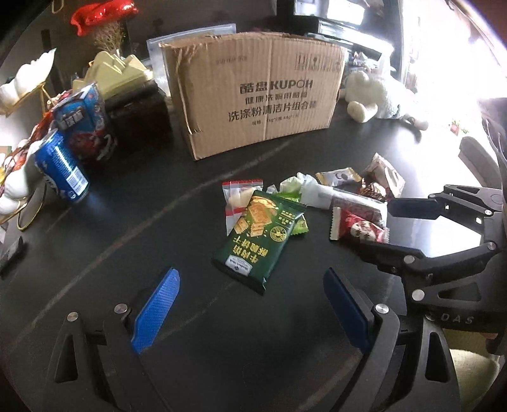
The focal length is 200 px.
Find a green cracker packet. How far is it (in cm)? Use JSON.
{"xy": [249, 255], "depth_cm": 15.6}
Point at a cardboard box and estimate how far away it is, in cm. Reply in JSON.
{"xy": [241, 89], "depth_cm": 18.4}
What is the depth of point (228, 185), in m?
0.207
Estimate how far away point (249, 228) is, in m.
0.168
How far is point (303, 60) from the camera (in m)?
0.173
